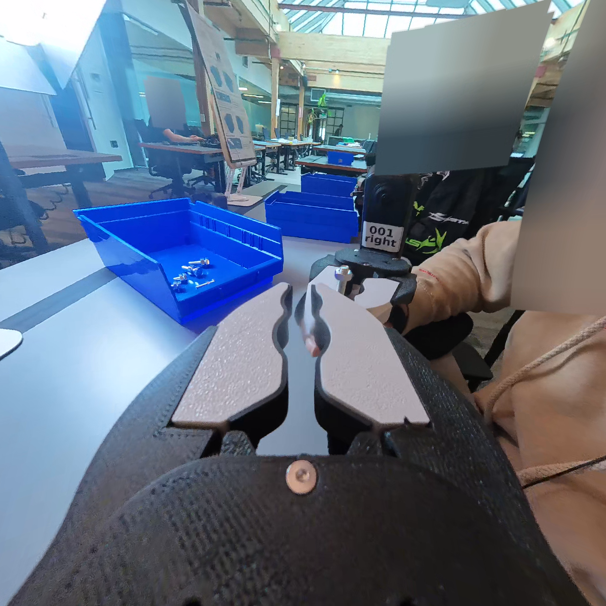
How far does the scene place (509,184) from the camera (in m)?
0.823

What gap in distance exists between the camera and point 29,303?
37.4cm

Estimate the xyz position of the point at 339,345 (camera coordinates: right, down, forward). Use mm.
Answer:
(13, 15, 88)

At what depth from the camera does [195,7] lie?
3902mm

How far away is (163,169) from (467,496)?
13.589ft

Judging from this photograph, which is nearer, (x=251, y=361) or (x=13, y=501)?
(x=251, y=361)

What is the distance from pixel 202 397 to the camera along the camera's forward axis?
2.72 inches

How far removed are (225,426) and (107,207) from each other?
0.559 metres

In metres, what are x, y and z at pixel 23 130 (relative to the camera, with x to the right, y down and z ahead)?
(-3.523, -2.172, 3.201)

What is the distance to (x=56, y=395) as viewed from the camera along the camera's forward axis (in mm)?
257

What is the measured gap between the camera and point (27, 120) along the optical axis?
10.635 ft

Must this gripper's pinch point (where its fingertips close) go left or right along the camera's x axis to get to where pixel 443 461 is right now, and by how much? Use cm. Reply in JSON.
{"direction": "right", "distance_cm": 3.2}

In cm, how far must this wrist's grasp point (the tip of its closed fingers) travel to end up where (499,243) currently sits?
33.0

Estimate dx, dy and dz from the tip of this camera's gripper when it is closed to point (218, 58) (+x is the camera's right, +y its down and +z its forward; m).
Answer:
(-0.315, -0.909, 0.810)

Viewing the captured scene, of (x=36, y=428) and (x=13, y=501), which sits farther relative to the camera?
(x=36, y=428)

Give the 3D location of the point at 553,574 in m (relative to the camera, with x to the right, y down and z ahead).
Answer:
(0.041, 0.045, 0.042)

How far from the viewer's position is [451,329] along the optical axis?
0.384m

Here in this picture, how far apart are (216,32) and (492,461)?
1454 mm

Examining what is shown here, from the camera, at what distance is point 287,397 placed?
75mm

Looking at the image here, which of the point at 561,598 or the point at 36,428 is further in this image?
the point at 36,428

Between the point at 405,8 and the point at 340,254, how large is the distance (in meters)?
7.349

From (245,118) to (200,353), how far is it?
135.6cm

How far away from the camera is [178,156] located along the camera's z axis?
3.029m

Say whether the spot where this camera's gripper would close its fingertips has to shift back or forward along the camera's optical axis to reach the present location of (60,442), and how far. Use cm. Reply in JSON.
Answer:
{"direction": "forward", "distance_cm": 7.6}

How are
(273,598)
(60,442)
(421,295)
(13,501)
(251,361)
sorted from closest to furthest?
(273,598), (251,361), (13,501), (60,442), (421,295)

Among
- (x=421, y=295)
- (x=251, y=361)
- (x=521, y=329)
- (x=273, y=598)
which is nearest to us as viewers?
(x=273, y=598)

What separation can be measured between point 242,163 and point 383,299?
1.087 meters
